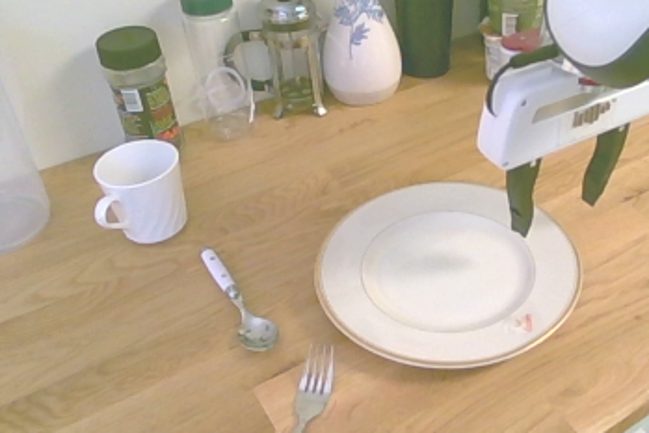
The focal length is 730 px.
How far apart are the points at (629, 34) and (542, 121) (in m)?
0.183
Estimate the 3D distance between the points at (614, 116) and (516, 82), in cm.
12.4
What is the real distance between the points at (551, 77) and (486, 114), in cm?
5.9
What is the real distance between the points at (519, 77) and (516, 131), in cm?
4.3
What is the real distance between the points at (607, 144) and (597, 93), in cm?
7.7
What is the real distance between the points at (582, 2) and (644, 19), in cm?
3.8
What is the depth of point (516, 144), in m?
0.588
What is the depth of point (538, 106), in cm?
58.3
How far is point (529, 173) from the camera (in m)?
0.631
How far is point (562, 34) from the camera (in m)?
0.447
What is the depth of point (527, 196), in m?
0.647
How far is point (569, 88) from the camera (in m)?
0.588
